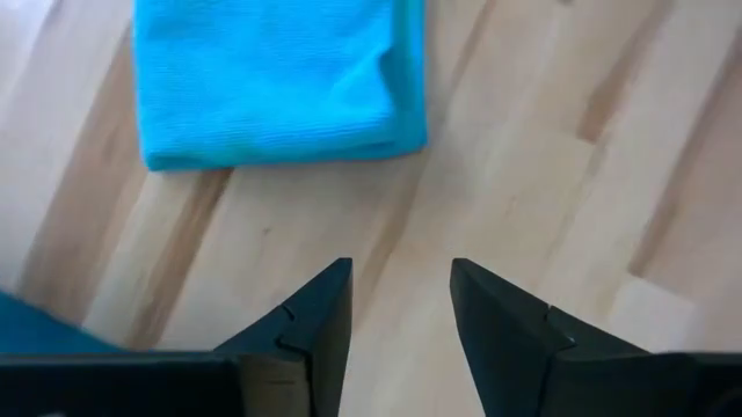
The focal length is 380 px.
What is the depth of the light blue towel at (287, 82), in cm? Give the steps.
True span ≈ 14.9 cm
Endpoints: (137, 85), (422, 80)
Apparent span = sqrt((422 - 137)^2 + (85 - 80)^2) = 285 px
Distance from the camera = focal length * true span / apparent span = 380 * 14.9 / 285 = 19.9 cm
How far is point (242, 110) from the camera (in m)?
0.188
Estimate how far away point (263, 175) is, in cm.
20.5
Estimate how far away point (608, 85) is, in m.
0.202
